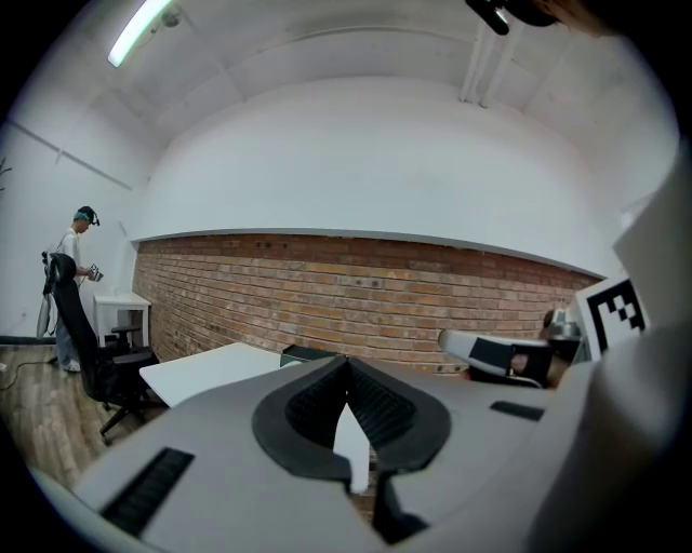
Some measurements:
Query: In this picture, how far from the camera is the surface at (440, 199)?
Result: 27.2 inches
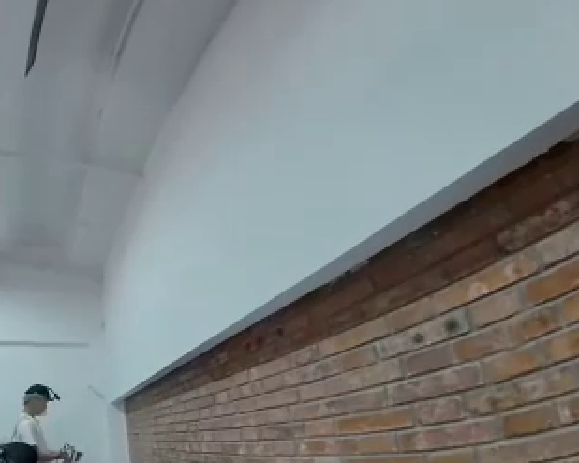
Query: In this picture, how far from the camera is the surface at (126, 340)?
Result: 75.6 inches
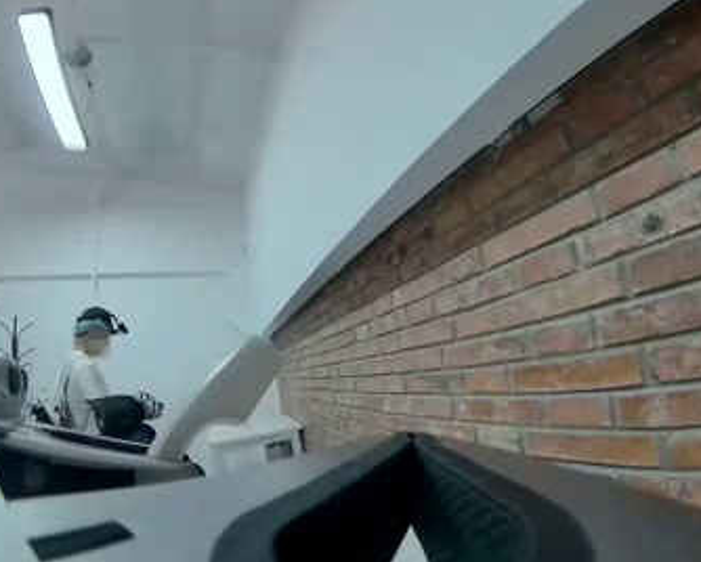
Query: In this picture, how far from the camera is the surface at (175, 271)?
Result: 116.7 inches
